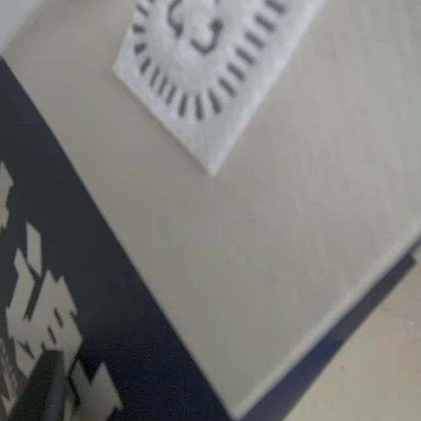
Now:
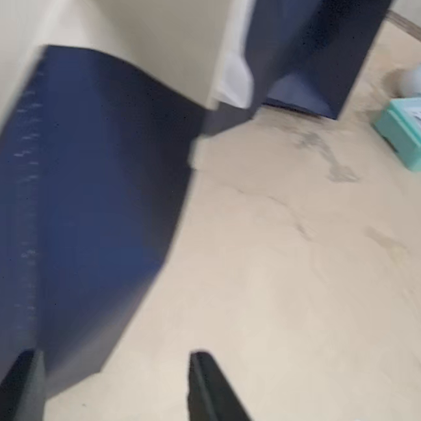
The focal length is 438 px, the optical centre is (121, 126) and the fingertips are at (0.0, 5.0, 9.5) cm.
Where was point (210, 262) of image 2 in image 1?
[338, 403]
